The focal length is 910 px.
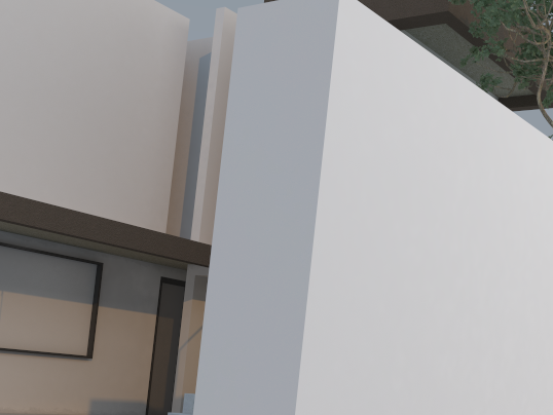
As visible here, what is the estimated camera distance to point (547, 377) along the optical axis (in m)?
4.94

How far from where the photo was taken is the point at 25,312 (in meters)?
11.3

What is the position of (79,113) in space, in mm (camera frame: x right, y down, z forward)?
(-2534, -1190, 12126)

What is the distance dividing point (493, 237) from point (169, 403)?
9.64m

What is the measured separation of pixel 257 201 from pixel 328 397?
2.54ft

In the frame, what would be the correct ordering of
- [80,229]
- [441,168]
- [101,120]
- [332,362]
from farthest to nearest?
[101,120], [80,229], [441,168], [332,362]

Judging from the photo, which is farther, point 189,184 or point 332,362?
point 189,184

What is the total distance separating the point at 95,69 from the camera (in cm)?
1235

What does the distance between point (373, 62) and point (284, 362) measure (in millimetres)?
1205

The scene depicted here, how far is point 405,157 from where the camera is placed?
12.3 ft

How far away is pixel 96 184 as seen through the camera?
484 inches

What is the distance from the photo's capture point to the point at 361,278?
3472mm

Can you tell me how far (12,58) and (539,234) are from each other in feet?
26.9

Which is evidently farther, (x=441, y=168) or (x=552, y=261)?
(x=552, y=261)

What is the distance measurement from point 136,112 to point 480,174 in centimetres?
916

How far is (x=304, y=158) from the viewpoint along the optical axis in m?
3.34

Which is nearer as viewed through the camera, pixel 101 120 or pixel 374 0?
pixel 374 0

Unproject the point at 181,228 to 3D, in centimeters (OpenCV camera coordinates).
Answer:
(-145, 33, 1401)

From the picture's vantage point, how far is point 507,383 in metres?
4.52

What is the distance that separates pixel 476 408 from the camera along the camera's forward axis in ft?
13.9

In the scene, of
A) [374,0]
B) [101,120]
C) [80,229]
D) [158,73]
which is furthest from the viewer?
[158,73]

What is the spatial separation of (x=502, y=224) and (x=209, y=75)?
29.7ft

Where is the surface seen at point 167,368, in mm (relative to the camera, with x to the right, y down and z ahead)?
(-1614, 2356, 13243)
